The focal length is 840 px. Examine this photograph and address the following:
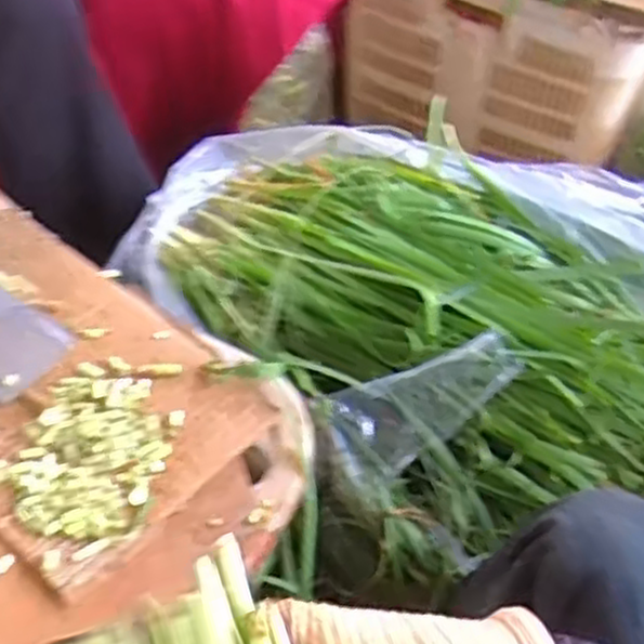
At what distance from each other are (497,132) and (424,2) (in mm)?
190

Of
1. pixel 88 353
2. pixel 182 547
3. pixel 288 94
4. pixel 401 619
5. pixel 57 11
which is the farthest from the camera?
pixel 288 94

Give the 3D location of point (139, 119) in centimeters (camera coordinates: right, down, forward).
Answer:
(-21.9, -24.2, 101.8)

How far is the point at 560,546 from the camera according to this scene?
16.89 inches

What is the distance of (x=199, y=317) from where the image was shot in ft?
2.282

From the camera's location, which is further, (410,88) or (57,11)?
(410,88)

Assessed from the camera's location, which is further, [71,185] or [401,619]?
[71,185]

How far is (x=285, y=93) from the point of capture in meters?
1.100

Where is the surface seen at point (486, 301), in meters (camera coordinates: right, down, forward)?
(0.130, -0.016, 0.663)

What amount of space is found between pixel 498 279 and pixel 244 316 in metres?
0.209

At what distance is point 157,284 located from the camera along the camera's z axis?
71.6cm

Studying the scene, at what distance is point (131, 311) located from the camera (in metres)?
0.612

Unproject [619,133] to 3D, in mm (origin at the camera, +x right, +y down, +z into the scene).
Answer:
(380, -240, 1073)

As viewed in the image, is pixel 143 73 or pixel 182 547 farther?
pixel 143 73

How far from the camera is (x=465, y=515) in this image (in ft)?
1.982

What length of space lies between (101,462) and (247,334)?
0.600 feet

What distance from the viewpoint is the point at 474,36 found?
1.034 metres

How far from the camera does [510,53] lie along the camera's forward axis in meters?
1.019

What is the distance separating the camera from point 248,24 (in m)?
0.948

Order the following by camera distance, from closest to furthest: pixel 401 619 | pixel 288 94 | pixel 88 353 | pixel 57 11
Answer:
1. pixel 401 619
2. pixel 88 353
3. pixel 57 11
4. pixel 288 94

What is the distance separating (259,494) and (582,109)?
0.712 metres

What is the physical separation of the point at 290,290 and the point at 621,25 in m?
0.507

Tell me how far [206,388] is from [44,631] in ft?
0.584
